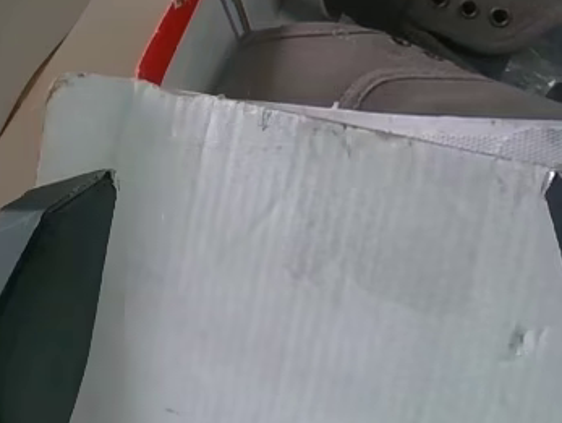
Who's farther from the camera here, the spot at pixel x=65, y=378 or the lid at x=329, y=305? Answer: the lid at x=329, y=305
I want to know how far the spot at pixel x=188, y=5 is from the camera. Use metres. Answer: ~0.205 m
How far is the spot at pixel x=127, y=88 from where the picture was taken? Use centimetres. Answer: ~18.0 cm
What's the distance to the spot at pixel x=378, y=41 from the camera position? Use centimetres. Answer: ~21.7 cm
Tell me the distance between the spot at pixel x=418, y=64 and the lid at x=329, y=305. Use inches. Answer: ~3.6 in
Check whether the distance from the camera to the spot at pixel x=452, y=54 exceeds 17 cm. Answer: yes
